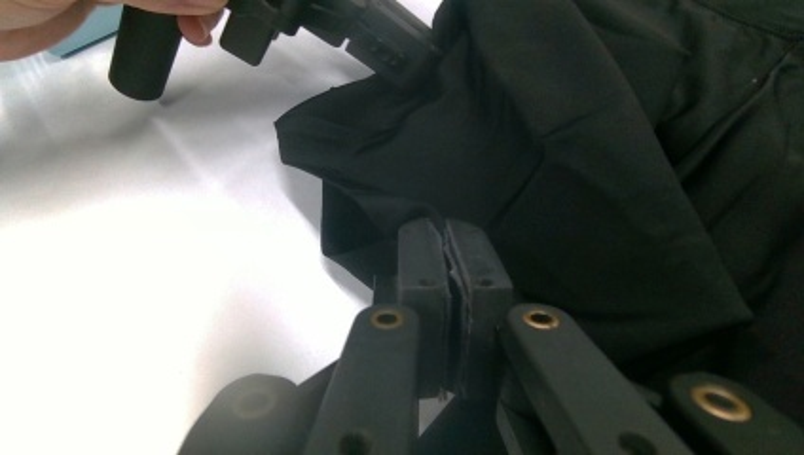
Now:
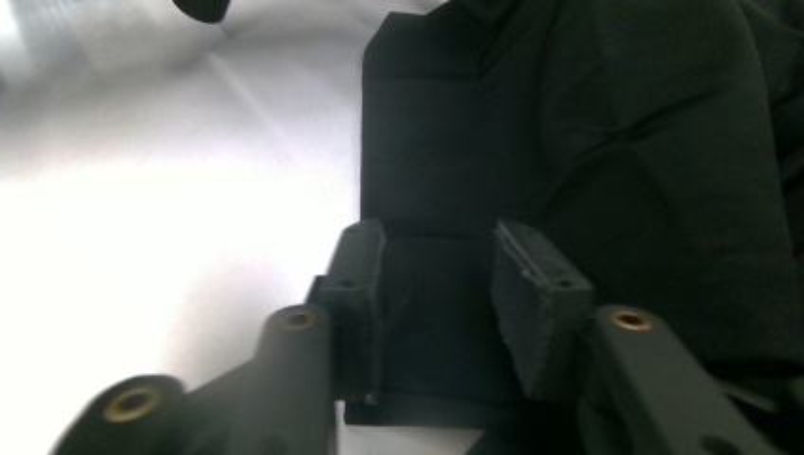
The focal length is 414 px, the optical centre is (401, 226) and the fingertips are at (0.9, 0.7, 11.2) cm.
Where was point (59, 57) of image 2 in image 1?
[19, 127]
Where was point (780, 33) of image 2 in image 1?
[673, 52]
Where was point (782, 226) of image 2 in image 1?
[693, 212]
